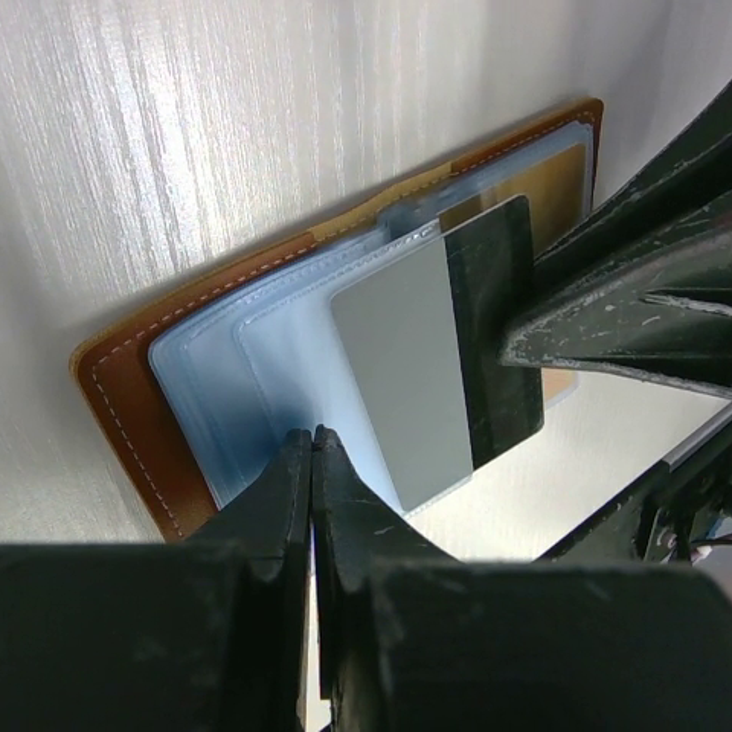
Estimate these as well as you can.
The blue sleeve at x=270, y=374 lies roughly 2.6cm from the fingertips.
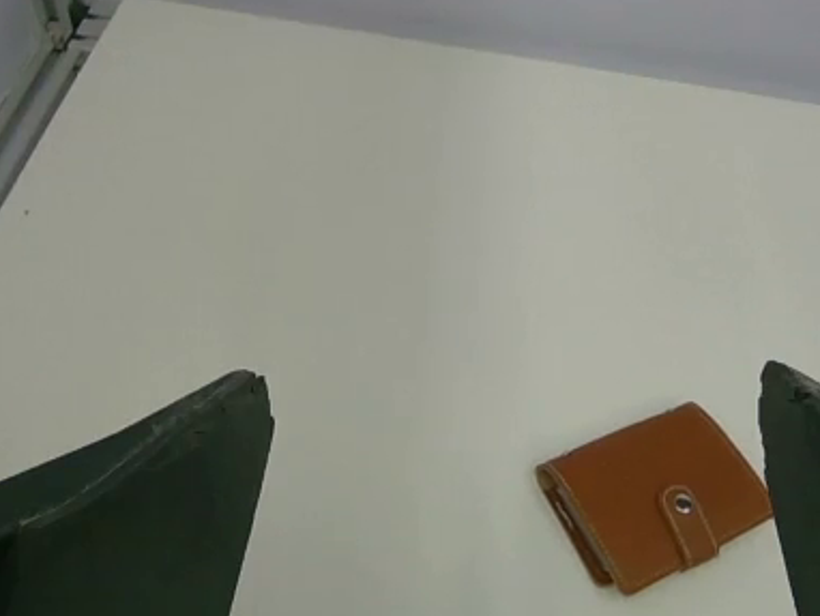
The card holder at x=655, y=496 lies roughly 30.7cm from the fingertips.
